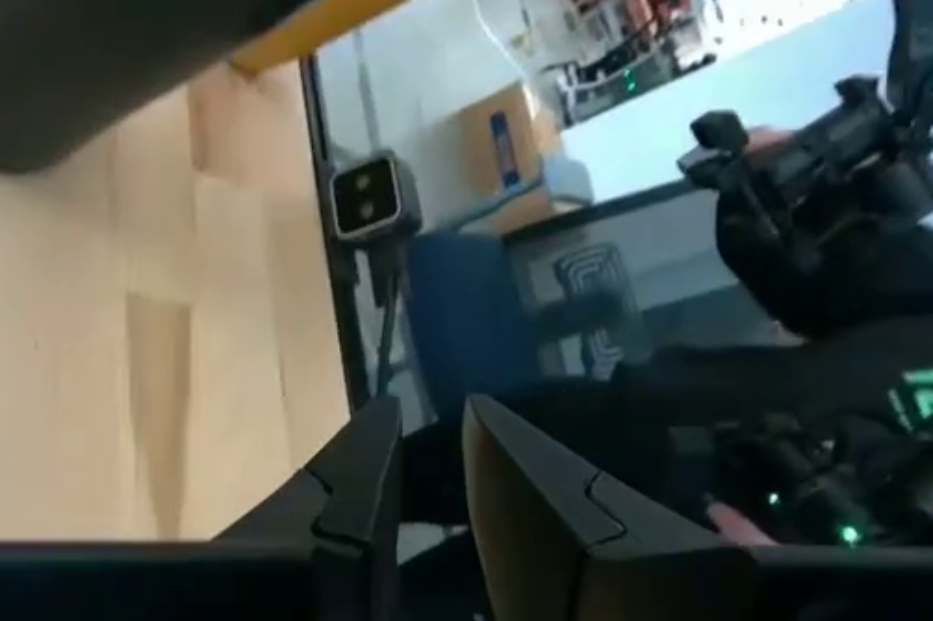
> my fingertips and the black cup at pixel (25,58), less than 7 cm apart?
No
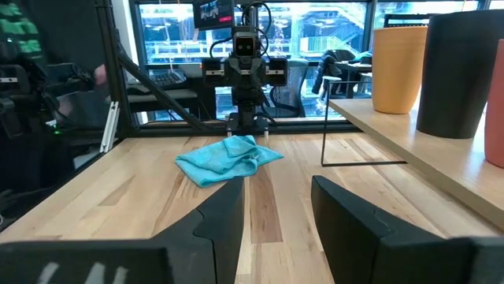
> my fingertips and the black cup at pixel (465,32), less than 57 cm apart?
Yes
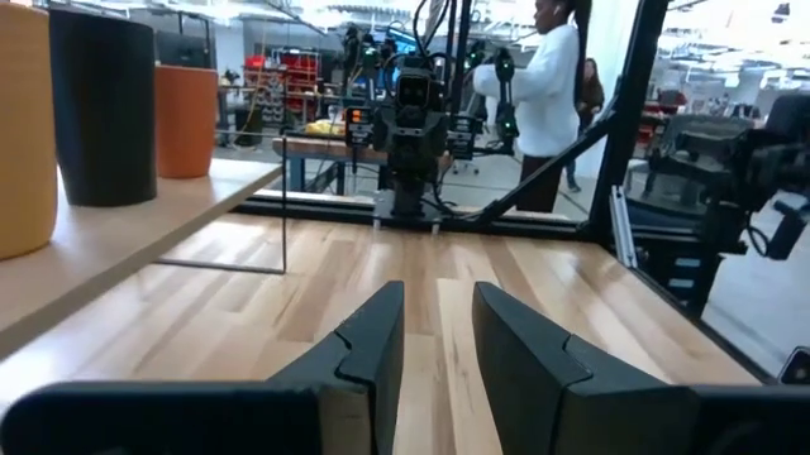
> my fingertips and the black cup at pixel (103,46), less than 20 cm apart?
No
